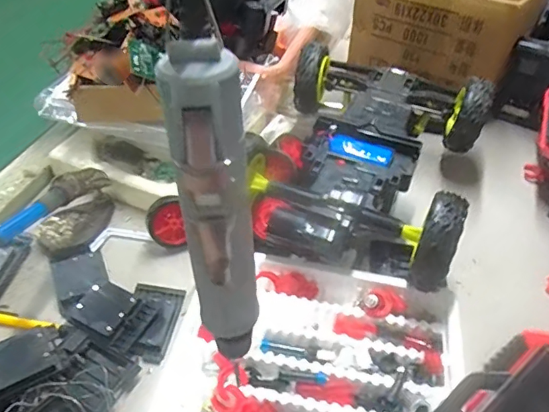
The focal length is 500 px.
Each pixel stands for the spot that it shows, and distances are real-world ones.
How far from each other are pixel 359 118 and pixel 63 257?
0.379 m

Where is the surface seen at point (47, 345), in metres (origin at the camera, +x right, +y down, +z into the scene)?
(-0.212, 0.130, 0.464)

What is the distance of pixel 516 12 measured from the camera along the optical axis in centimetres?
64.3

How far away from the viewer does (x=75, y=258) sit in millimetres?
551

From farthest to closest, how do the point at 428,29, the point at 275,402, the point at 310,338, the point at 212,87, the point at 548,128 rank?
1. the point at 428,29
2. the point at 548,128
3. the point at 310,338
4. the point at 275,402
5. the point at 212,87

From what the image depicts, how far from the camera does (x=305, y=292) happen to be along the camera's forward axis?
50.6cm

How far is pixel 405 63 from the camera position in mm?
749

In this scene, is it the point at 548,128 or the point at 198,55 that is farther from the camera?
the point at 548,128

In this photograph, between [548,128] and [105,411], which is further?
[548,128]

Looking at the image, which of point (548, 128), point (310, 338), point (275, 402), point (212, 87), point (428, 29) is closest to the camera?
point (212, 87)

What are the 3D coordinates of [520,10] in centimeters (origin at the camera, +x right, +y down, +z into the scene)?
(31.8, -25.2, 64.2)

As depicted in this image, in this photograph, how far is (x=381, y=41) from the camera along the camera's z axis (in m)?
0.746

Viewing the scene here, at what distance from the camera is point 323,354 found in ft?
1.534

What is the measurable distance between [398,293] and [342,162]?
152 mm

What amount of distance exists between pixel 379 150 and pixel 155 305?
30.7 centimetres

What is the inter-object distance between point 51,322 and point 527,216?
56.3 centimetres

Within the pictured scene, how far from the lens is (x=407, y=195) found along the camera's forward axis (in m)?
0.646

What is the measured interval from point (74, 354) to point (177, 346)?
3.97 inches

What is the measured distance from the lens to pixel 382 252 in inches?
22.12

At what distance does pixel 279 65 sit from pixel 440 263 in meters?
0.399

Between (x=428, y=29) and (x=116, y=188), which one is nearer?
(x=116, y=188)

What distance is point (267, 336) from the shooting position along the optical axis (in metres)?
0.474

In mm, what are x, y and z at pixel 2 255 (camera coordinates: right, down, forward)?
(-289, 52, 528)
